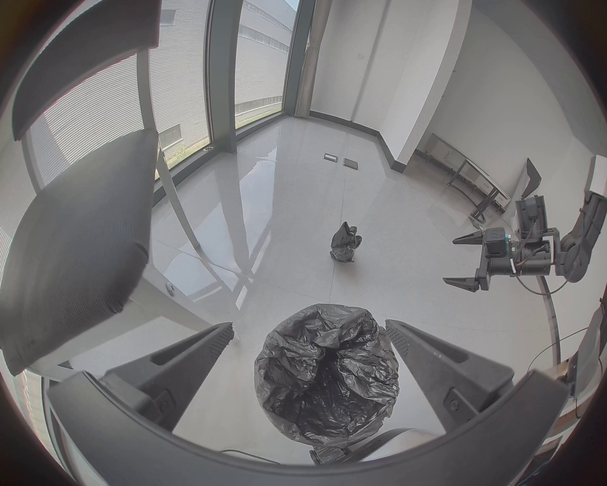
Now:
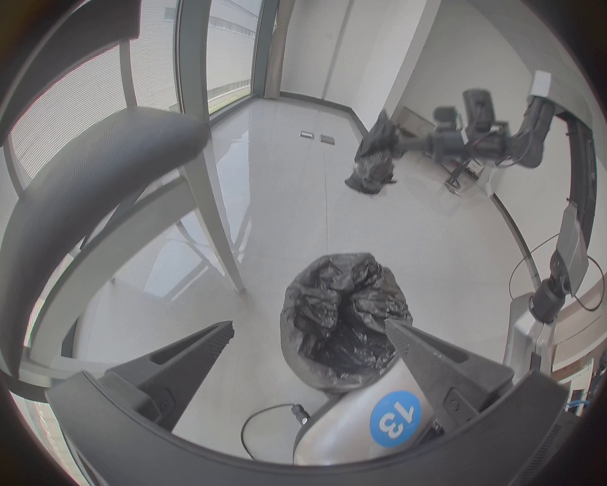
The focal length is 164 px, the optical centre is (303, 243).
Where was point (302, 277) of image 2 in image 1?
[283, 327]
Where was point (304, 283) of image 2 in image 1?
[285, 334]
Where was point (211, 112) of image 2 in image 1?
[238, 126]
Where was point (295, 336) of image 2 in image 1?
[262, 388]
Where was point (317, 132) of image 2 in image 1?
[342, 155]
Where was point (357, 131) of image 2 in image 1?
[383, 157]
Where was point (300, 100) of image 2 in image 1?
[329, 120]
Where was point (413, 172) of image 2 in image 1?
[438, 202]
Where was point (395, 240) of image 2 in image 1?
[409, 280]
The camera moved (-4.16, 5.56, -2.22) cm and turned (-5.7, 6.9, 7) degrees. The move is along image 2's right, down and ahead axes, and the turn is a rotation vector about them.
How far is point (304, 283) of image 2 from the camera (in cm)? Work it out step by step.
Same point in image 1: (285, 334)
Lens distortion: too large to triangulate
Depth ~ 26.7 cm
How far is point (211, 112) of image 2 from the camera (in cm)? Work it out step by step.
Same point in image 1: (238, 126)
Lens distortion: too large to triangulate
Depth ~ 100.4 cm
